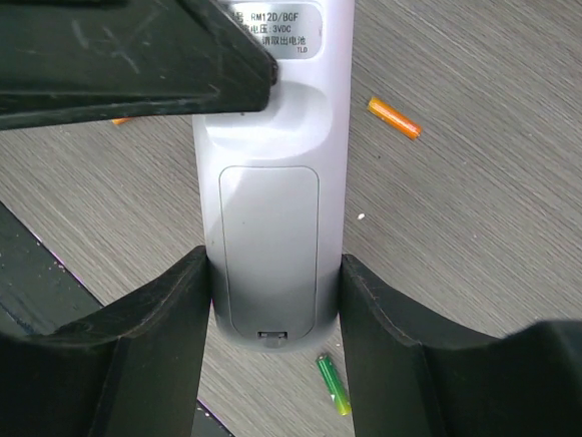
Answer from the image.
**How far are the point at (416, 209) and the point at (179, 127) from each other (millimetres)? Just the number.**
192

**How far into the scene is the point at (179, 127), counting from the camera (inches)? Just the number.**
12.1

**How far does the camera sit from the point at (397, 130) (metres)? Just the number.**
0.289

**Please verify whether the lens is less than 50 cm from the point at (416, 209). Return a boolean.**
true

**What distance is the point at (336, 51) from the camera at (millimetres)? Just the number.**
95

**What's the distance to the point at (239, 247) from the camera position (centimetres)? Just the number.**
11.5

